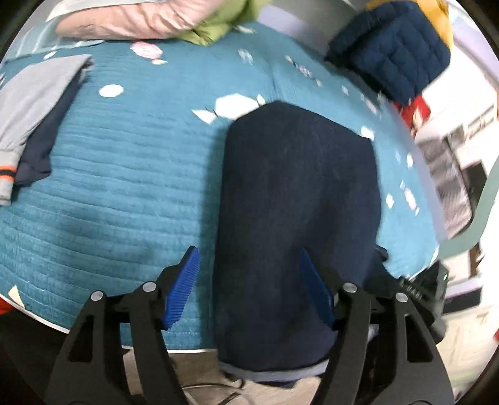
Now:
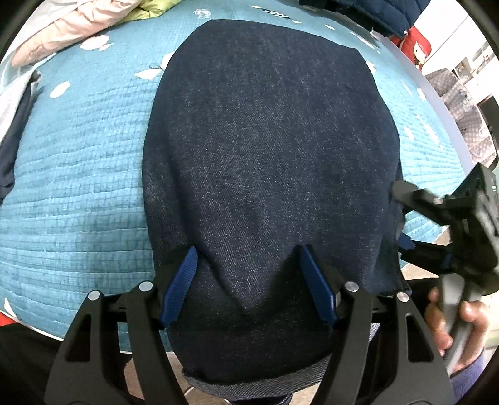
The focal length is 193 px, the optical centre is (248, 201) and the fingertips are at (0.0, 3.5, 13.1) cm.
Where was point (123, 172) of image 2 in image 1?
[189, 207]
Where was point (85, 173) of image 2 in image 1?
[150, 197]
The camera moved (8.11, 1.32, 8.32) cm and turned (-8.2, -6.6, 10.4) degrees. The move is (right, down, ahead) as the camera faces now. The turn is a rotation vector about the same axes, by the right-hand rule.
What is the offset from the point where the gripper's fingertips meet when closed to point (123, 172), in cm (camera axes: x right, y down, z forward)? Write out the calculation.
Same point in image 1: (189, 207)
Lens distortion: too large to triangulate
Depth ≈ 17.1 cm
Right of the camera ≈ -13.2 cm
Down from the camera ≈ -3.1 cm
Offset = (right, down, depth) - fingertips = (-13.2, -3.1, 17.1) - (0.0, 3.5, 13.1) = (-13.2, -6.6, 4.0) cm
Between the fingers? no
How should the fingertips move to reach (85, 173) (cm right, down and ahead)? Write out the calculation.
Same point in image 1: (150, 197)
Lens distortion: too large to triangulate
Depth ≈ 15.9 cm
Right of the camera ≈ -18.5 cm
Down from the camera ≈ -3.2 cm
Offset = (right, down, depth) - fingertips = (-18.5, -3.2, 15.9) - (0.0, 3.5, 13.1) = (-18.5, -6.7, 2.8) cm
Between the fingers? no
